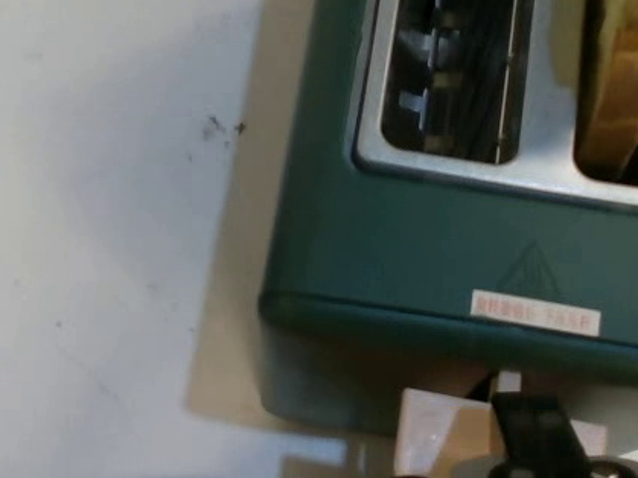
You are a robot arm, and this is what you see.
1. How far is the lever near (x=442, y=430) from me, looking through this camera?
220 millimetres
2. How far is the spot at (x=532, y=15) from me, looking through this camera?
240 millimetres
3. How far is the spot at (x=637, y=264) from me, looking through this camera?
216 millimetres
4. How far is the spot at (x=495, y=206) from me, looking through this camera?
221 millimetres
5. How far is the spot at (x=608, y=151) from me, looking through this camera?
239 millimetres
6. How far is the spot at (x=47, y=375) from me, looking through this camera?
362 millimetres
